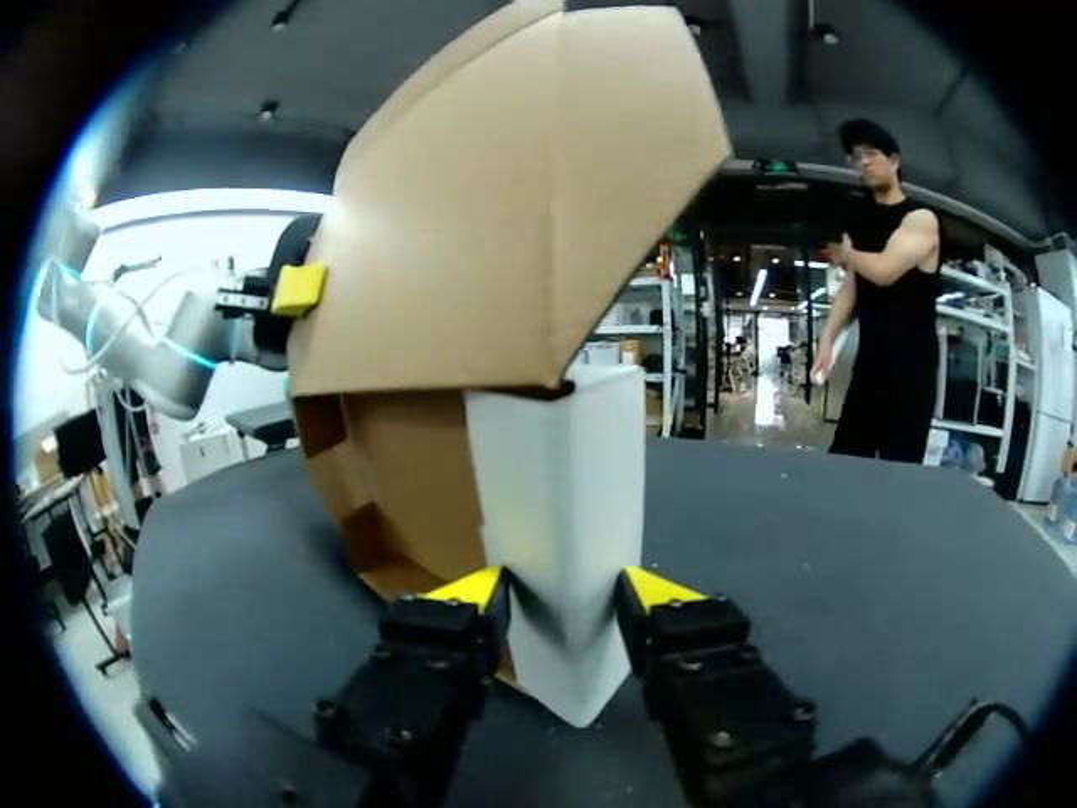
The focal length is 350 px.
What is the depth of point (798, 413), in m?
3.938
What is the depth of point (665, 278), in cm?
230.7
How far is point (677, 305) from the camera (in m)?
2.610
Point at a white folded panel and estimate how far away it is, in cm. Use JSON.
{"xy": [564, 489], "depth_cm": 8.3}
